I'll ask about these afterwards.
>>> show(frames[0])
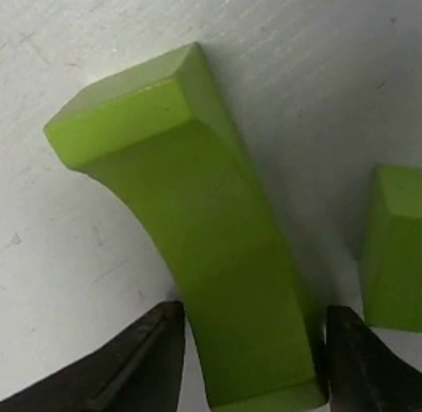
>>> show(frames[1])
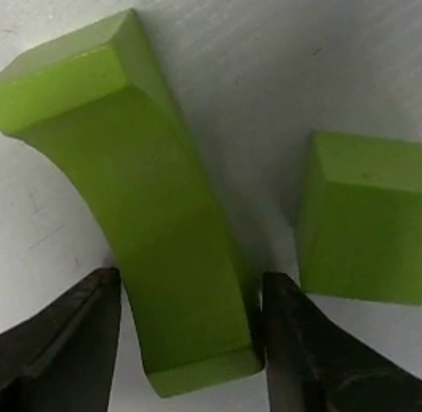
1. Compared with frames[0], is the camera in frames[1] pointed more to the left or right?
right
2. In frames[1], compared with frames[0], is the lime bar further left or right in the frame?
left
